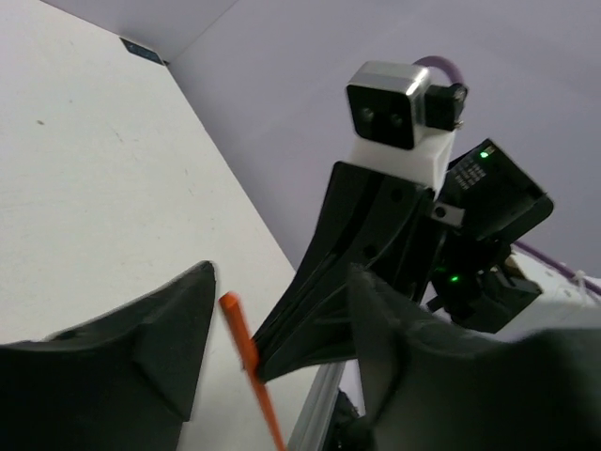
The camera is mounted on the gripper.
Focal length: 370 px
Is the spot at pixel (24, 50) more distant from the camera than 0.87 m?
a. No b. Yes
Answer:
a
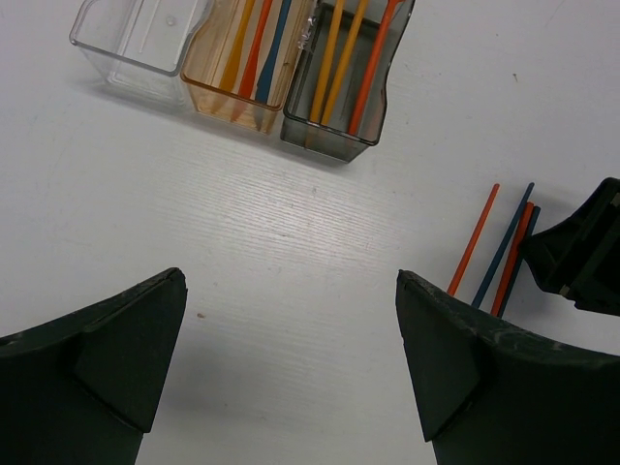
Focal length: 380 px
Is the spot at pixel (276, 164) more distant from the camera than 0.51 m?
a. No b. Yes
Answer:
a
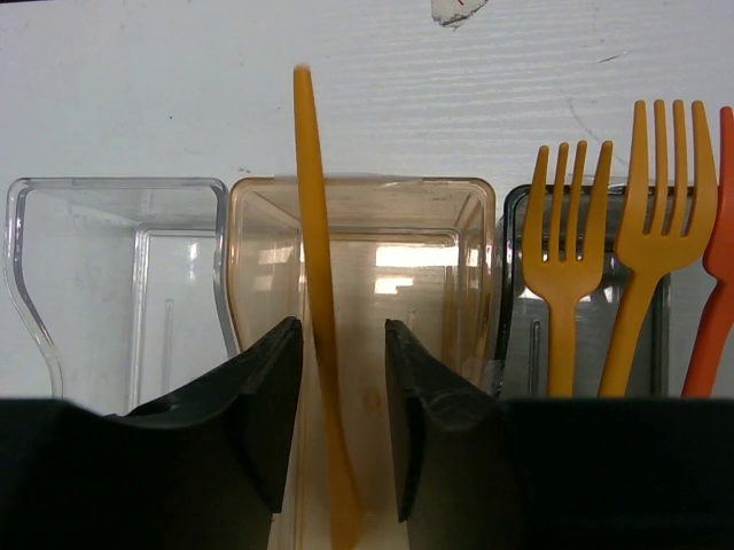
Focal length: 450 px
Is the spot at pixel (580, 390) more distant from the camera than 0.08 m?
a. Yes b. No
Answer:
a
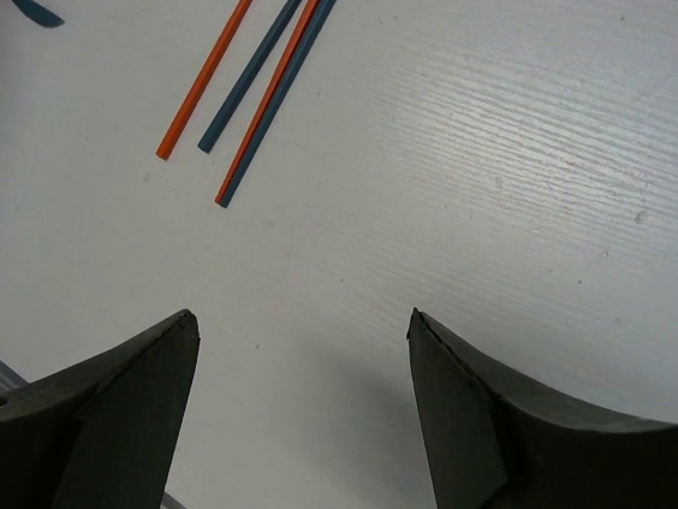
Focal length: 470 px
Is the spot at pixel (424, 12) more distant from the camera than 0.1 m?
a. Yes b. No
Answer:
a
